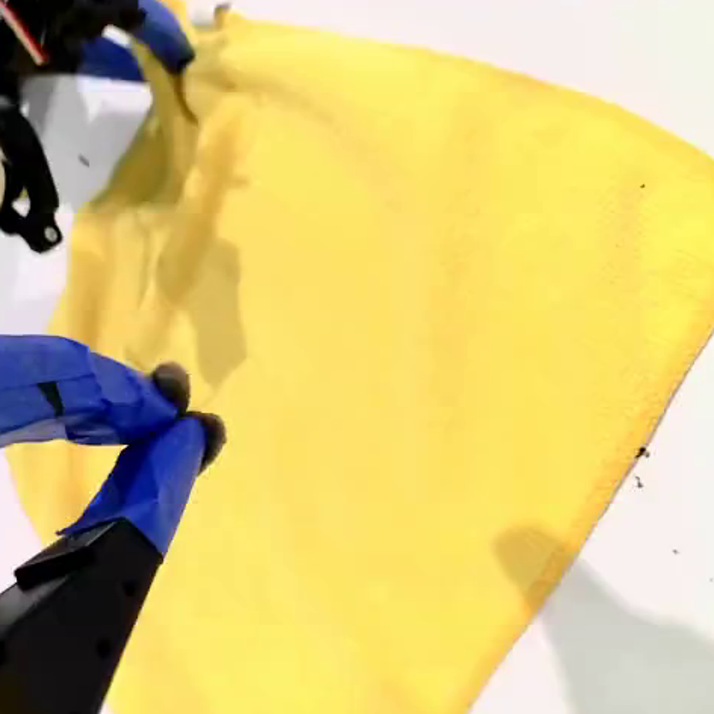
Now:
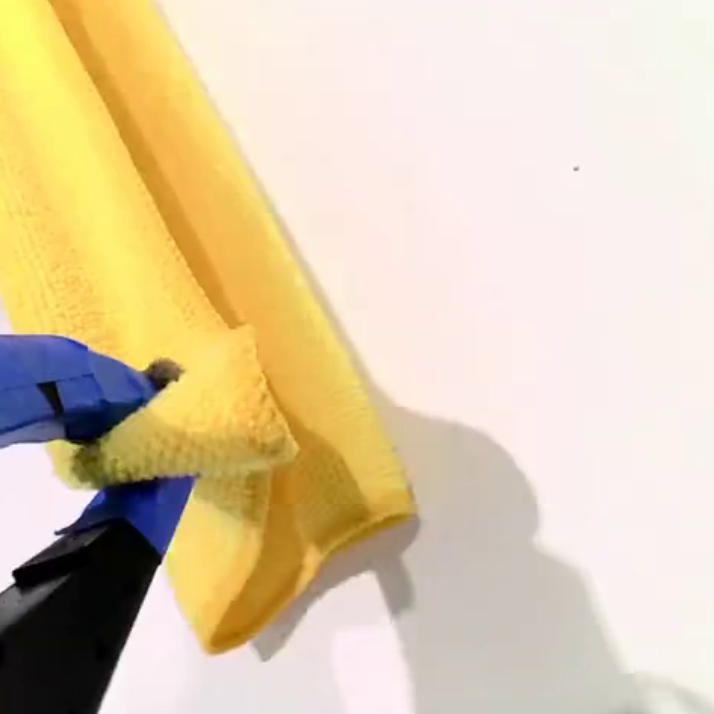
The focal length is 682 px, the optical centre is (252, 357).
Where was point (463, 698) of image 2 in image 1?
out of view
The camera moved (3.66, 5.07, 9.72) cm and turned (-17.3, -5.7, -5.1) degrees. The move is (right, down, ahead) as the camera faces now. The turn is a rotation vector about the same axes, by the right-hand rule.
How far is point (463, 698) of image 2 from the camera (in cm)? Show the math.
In image 1: out of view, so can't triangulate
Depth ~ 15.3 cm
